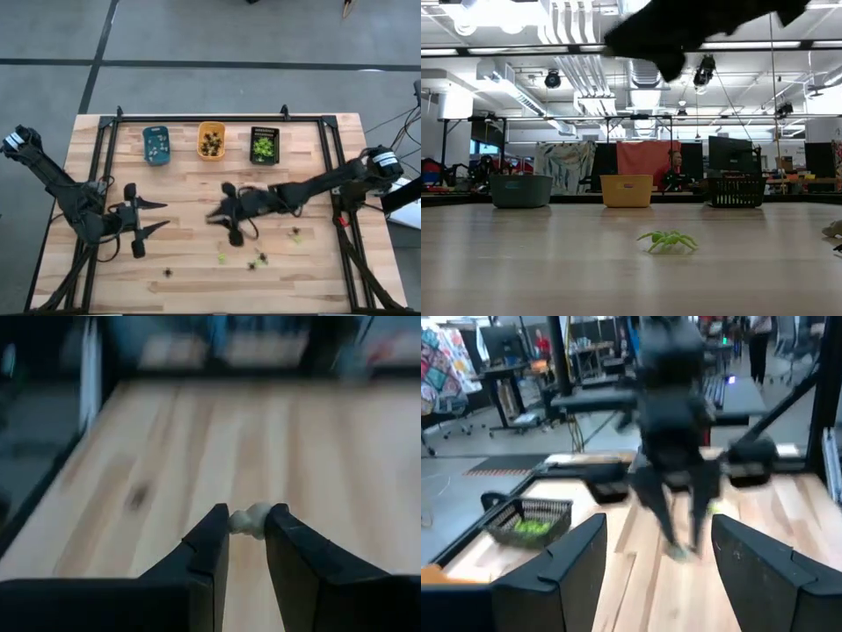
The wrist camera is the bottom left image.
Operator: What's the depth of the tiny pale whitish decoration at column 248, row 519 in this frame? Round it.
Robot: ~4 inches.
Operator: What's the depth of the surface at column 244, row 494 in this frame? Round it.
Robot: ~13 inches.
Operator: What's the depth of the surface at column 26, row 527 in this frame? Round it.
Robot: ~13 inches.
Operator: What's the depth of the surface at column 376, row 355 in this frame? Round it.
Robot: ~18 inches.
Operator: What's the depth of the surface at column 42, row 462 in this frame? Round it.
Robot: ~16 inches.
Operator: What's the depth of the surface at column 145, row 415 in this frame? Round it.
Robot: ~18 inches.
